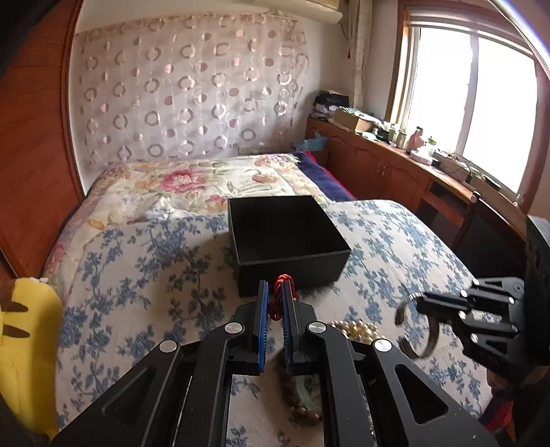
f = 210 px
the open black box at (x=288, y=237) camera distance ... 32 centimetres.
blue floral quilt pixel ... (x=154, y=275)
